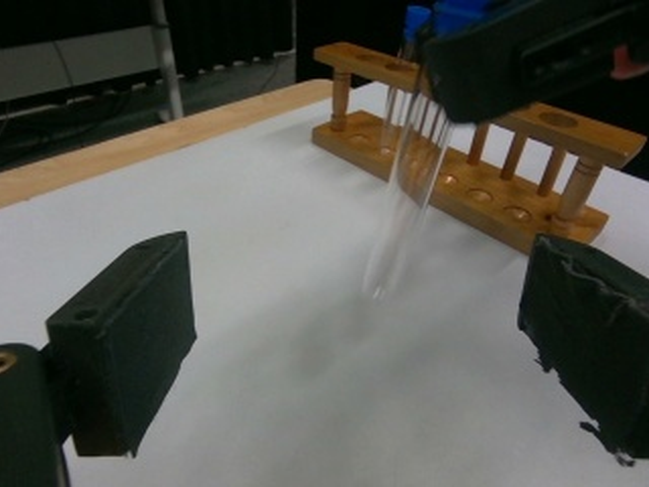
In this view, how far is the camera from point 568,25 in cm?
10.1

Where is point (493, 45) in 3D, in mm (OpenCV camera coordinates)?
(40, -47, 105)

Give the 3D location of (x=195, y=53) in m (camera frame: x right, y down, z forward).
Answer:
(-0.642, -0.943, 2.173)

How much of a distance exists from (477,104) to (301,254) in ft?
0.64

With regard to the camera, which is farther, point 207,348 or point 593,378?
point 207,348

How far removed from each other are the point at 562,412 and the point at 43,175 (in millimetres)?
437

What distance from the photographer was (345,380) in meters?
0.22

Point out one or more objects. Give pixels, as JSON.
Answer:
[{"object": "test tube", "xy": [404, 183]}, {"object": "wooden rack", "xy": [495, 153]}]

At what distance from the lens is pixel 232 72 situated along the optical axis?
7.788 feet

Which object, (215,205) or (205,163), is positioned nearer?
(215,205)

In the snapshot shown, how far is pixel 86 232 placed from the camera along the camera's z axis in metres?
0.30

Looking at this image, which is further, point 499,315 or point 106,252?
point 106,252

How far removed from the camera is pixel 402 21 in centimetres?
106.0

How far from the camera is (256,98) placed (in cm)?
54.4

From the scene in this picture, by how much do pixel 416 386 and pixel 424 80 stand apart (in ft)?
0.51

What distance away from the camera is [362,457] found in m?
0.19

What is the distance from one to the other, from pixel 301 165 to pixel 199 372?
21.4 centimetres

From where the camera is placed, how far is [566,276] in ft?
0.27
